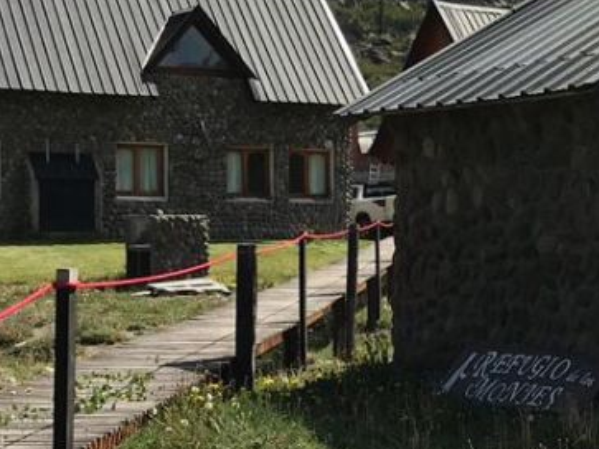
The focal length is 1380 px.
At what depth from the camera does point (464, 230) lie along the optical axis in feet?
41.0

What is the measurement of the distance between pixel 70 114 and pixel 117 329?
18104 millimetres

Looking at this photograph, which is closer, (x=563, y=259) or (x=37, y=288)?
(x=563, y=259)

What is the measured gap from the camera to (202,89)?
112ft

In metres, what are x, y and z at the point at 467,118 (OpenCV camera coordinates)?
(1.51, -0.96, 12.43)

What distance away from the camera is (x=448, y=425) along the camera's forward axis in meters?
10.3

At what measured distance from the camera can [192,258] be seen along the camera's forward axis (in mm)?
21669

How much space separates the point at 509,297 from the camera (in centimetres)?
1179

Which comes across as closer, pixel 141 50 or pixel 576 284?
pixel 576 284

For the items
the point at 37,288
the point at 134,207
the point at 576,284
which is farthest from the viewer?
the point at 134,207

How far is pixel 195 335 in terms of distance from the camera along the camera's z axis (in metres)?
14.7

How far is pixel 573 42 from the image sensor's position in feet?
38.6

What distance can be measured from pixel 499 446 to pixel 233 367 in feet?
10.1

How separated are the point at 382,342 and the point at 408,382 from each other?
134 inches

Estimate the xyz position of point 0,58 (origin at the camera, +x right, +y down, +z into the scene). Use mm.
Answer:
(-6598, -3718, 32963)

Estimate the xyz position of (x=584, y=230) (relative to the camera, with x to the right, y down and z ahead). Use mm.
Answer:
(2254, 41, 10809)

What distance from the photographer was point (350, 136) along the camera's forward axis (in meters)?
40.0

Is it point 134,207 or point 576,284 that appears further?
point 134,207

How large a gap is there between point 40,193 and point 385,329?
17.1 metres

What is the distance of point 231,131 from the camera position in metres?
34.4

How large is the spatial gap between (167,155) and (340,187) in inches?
175

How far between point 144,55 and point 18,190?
429 cm

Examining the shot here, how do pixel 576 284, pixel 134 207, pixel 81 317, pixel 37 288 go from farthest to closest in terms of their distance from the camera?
pixel 134 207
pixel 37 288
pixel 81 317
pixel 576 284
